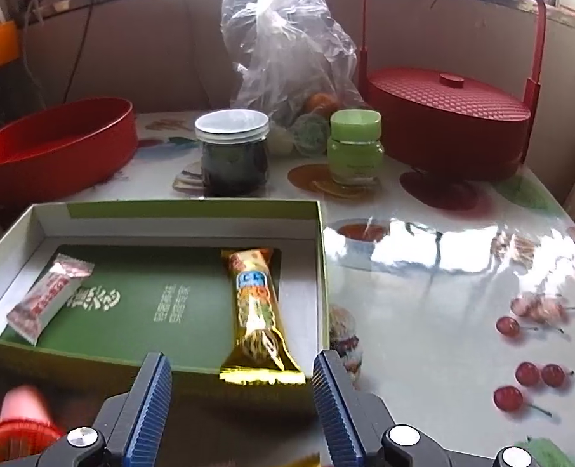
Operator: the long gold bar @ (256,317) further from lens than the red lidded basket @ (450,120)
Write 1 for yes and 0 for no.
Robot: 0
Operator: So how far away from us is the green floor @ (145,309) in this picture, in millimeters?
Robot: 241
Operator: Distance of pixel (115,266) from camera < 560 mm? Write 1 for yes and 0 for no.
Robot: 1
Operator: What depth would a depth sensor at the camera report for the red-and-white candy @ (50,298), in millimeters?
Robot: 226
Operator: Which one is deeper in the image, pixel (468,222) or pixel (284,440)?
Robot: pixel (468,222)
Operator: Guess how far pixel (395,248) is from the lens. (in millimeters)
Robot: 298
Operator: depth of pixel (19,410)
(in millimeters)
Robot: 142
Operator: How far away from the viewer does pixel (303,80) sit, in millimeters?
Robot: 415
